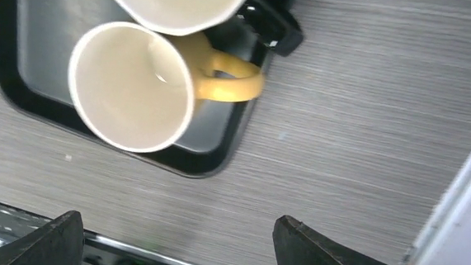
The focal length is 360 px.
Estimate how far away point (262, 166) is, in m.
0.330
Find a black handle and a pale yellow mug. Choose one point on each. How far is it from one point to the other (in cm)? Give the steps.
Black handle: at (270, 20), depth ≈ 17.7 cm
Pale yellow mug: at (141, 73), depth ≈ 28.1 cm
Gap across the image ≈ 7.7 cm
Depth gap = 28.1 − 17.7 = 10.4 cm
Total distance = √(gap across the image² + depth gap²) = √(7.7² + 10.4²) = 12.9 cm
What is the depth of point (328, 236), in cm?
34.7
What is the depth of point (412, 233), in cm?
32.0
